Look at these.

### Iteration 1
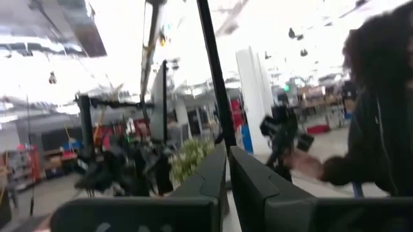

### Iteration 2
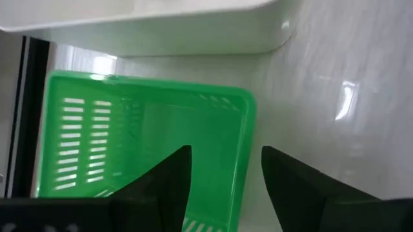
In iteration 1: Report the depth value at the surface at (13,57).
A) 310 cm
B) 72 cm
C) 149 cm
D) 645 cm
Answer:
A) 310 cm
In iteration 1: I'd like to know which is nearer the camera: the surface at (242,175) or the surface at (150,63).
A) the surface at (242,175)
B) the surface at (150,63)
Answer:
A) the surface at (242,175)

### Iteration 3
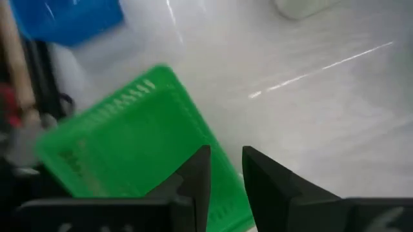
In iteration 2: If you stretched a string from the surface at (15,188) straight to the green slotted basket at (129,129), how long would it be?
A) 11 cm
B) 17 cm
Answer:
B) 17 cm

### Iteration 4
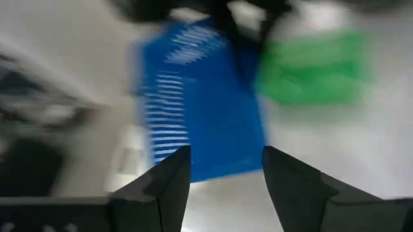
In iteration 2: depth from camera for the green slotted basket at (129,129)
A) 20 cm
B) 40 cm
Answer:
A) 20 cm
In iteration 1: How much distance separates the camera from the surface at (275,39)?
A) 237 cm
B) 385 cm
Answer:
B) 385 cm
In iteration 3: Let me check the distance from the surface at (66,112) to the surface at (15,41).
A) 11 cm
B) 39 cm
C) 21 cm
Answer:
A) 11 cm
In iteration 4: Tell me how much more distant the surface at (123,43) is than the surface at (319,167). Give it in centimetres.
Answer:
5 cm
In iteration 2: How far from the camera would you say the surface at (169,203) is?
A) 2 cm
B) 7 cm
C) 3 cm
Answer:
B) 7 cm
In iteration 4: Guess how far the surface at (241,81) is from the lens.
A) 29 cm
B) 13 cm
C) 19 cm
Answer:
C) 19 cm
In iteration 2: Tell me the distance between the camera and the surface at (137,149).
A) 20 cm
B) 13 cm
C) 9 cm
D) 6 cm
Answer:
A) 20 cm
